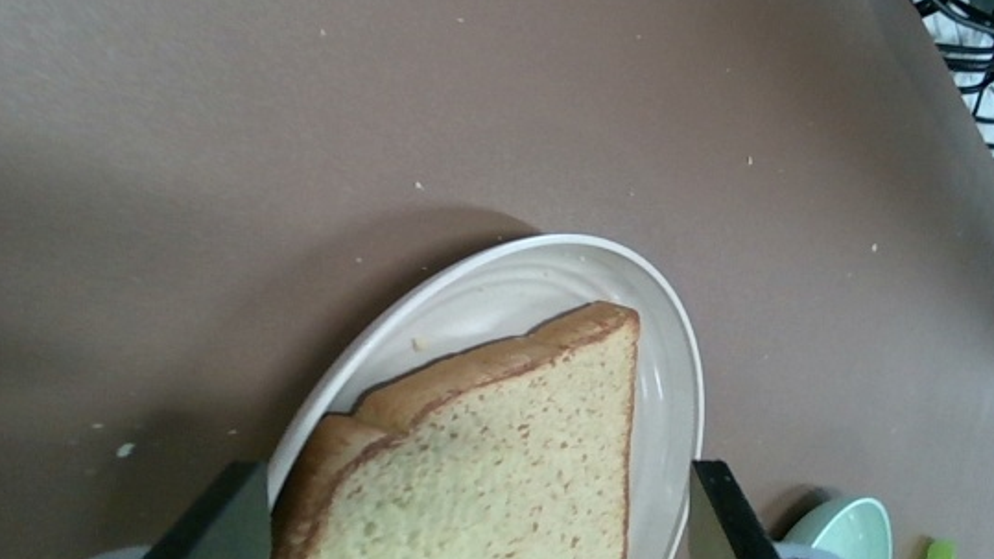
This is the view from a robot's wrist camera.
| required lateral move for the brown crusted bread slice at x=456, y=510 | left |
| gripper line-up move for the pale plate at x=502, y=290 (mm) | right by 2 and up by 28 |
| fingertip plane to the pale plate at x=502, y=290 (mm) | 72 |
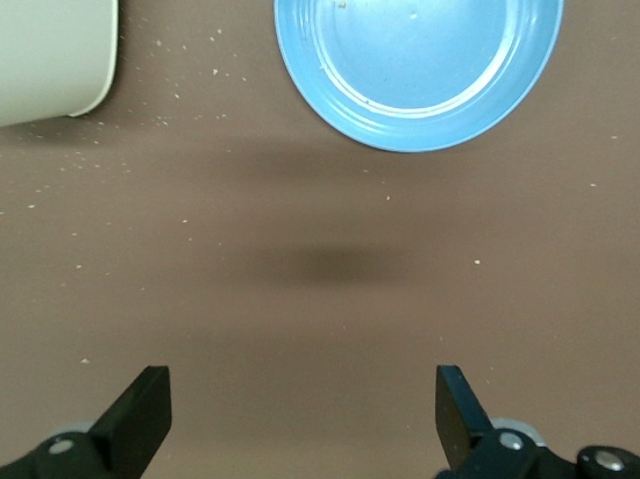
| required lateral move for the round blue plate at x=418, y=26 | right |
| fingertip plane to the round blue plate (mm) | 184 |
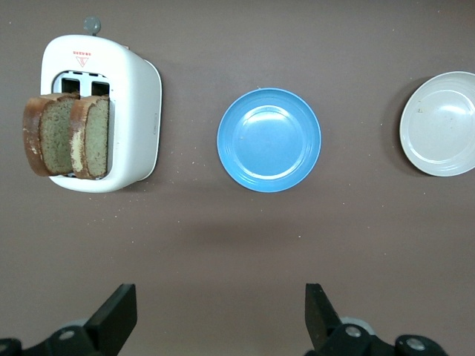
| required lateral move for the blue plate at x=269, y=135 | right |
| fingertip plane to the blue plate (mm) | 411 |
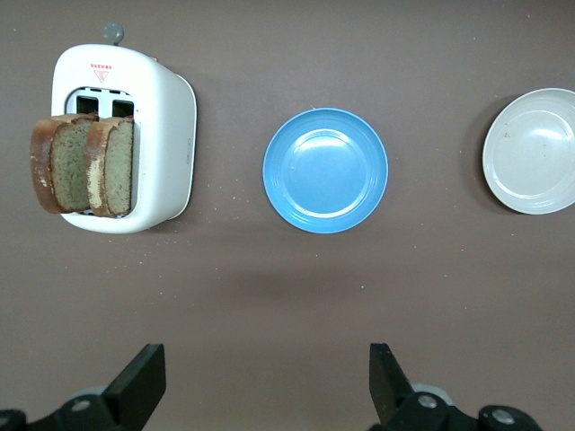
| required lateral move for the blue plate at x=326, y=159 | right |
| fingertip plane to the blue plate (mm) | 413 |
